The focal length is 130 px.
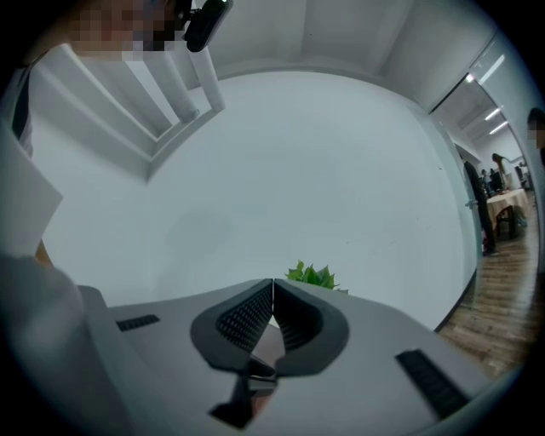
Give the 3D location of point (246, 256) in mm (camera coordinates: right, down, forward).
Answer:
(-105, 156, 490)

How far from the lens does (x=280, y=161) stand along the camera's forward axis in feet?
1.84

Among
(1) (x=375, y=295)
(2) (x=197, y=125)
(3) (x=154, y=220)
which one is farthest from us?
(2) (x=197, y=125)

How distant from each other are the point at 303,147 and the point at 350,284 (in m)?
0.67

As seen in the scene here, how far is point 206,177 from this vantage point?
1.808 ft

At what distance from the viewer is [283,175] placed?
549 millimetres

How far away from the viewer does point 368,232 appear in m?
0.50

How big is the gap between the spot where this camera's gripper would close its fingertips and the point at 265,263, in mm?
399

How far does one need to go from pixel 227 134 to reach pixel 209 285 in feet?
2.45

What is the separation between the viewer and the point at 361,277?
46.5cm

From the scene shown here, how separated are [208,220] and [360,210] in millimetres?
683

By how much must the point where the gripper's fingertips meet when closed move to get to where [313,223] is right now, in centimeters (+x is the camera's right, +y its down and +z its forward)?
(17.5, -2.9, 40.4)

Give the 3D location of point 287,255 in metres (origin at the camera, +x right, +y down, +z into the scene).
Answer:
(0.057, 0.147, 0.489)

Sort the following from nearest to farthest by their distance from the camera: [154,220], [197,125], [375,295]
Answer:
[375,295], [154,220], [197,125]

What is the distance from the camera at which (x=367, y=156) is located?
0.57 meters

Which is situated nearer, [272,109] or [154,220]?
[154,220]

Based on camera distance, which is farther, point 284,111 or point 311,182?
point 284,111

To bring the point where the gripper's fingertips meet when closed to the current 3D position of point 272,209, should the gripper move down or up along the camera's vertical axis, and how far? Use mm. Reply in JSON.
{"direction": "up", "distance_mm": 85}

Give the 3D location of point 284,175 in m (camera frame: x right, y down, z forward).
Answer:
(0.053, -0.186, 0.549)

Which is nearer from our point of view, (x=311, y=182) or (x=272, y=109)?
(x=311, y=182)

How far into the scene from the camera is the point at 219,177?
0.55 m

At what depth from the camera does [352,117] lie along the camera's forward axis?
63.0cm

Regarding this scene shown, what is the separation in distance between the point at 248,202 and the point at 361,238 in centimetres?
52.2

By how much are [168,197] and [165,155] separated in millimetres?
295

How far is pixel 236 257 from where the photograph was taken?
489 millimetres

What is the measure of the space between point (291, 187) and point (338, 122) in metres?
0.55

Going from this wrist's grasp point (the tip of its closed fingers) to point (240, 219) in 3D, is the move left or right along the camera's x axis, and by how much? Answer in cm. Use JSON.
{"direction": "left", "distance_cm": 12.6}
